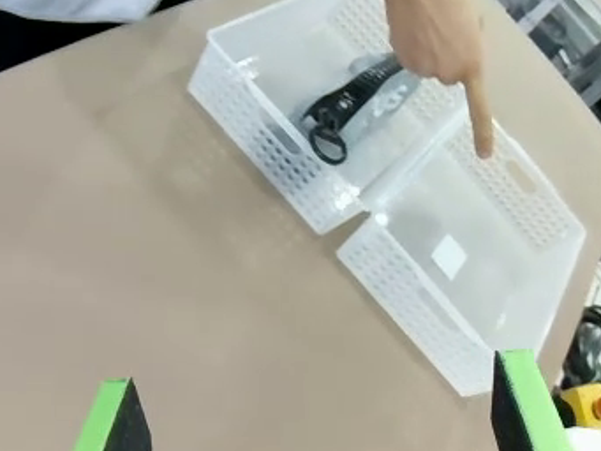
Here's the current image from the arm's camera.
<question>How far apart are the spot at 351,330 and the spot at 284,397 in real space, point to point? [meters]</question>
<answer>0.100 m</answer>
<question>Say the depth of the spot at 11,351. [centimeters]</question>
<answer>39.8 cm</answer>
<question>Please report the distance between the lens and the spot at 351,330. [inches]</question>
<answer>22.3 in</answer>
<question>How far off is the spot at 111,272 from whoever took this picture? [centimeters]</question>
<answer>46.7 cm</answer>
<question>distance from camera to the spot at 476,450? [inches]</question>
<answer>22.8 in</answer>
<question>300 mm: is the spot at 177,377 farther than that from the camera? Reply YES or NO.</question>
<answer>YES</answer>
